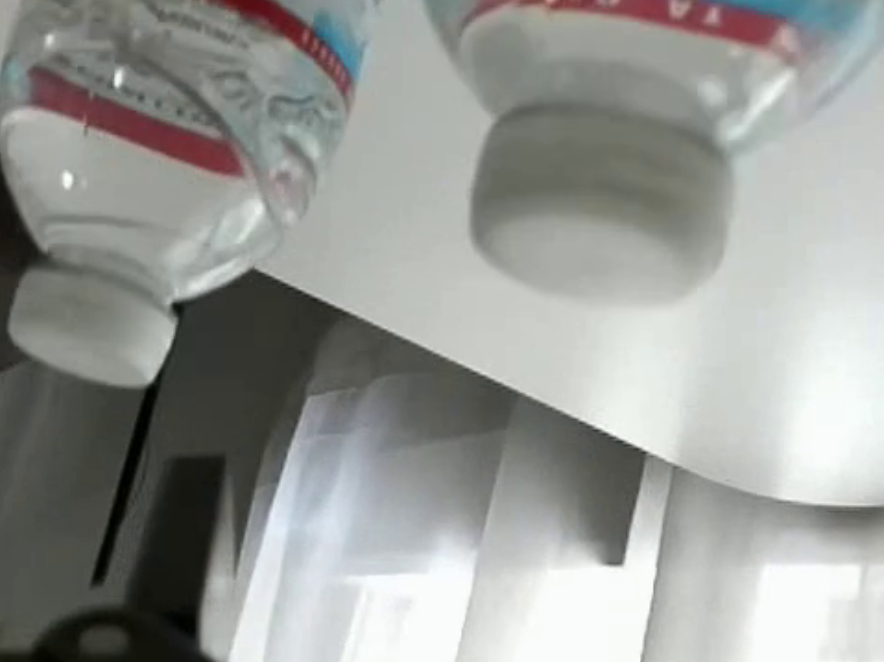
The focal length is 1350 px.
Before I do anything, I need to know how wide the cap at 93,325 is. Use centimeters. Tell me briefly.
Close to 1.9 centimeters.
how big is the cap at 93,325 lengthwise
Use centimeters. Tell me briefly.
Approximately 2.8 centimeters.
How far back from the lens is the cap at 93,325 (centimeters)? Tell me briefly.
Approximately 23.6 centimeters.
